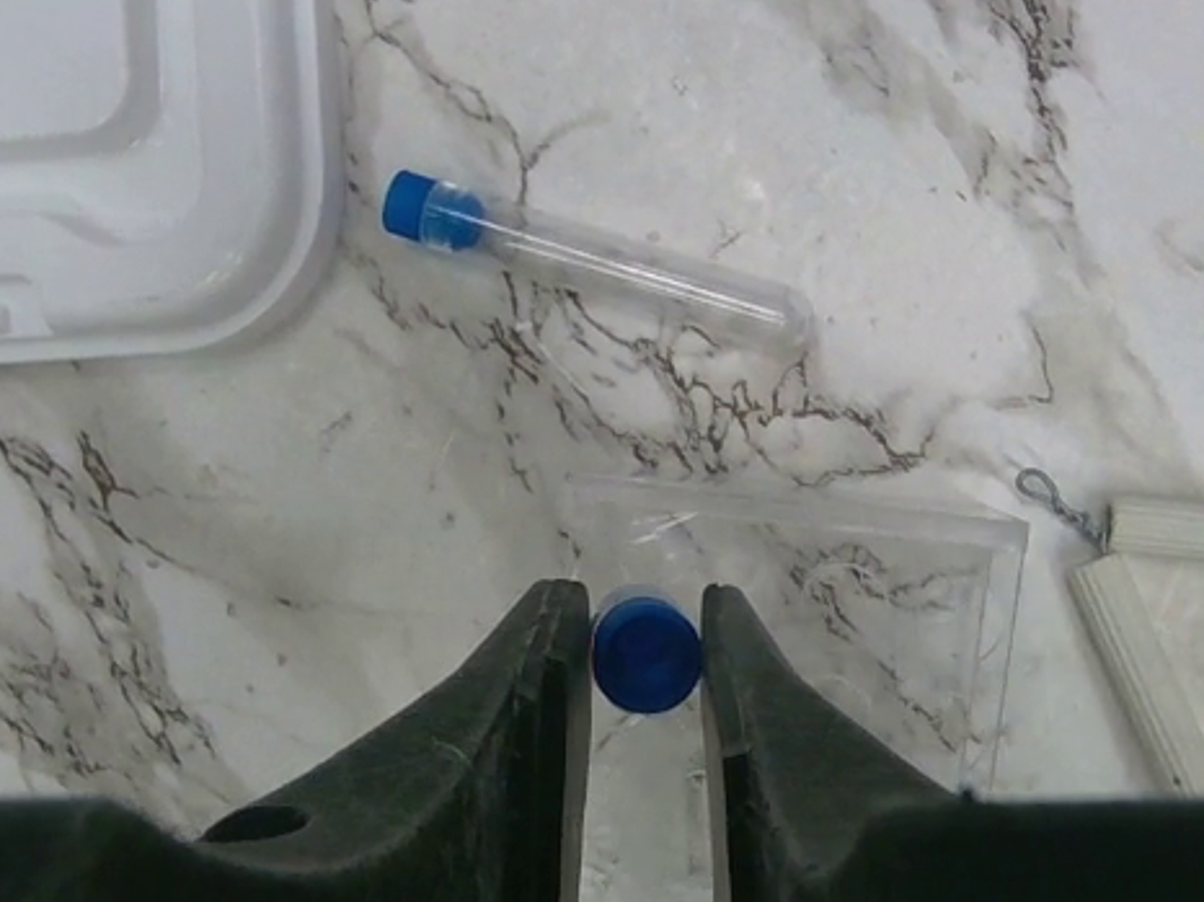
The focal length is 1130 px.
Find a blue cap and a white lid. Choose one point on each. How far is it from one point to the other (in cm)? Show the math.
Blue cap: at (642, 629), depth ≈ 14.2 cm
White lid: at (19, 177), depth ≈ 21.8 cm
Difference in the image plane ≈ 14.7 cm
Depth difference = 21.8 - 14.2 = 7.6 cm
Straight-line distance = sqrt(difference in the image plane^2 + depth difference^2) = sqrt(14.7^2 + 7.6^2) = 16.5 cm
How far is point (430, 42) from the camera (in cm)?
22.2
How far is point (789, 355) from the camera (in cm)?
21.7
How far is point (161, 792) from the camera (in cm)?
23.4
